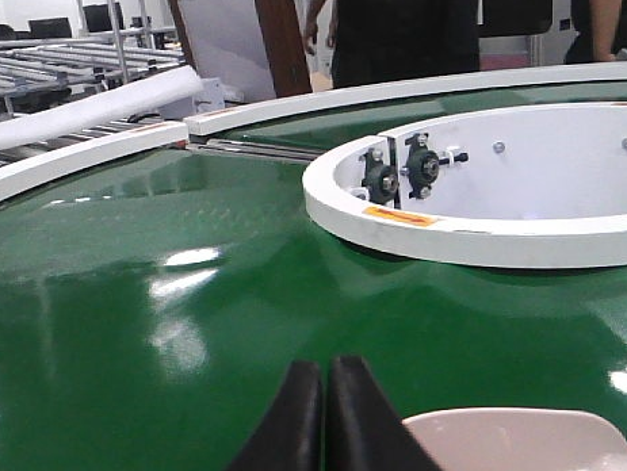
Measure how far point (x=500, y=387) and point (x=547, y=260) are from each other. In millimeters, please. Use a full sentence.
The actual distance between point (x=500, y=387) and point (x=547, y=260) is close to 182 mm.
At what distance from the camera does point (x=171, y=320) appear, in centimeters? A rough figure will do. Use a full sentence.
Measured from the camera, point (x=171, y=320) is 58 cm away.
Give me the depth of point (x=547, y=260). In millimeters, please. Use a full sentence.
The z-distance from the camera to point (x=547, y=260) is 573 mm.
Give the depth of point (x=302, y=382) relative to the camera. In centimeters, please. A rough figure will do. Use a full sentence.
The distance from the camera to point (x=302, y=382) is 11 cm.
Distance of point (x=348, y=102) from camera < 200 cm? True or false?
True.
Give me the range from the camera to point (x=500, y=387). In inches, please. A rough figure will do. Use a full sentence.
The depth of point (x=500, y=387) is 17 in.
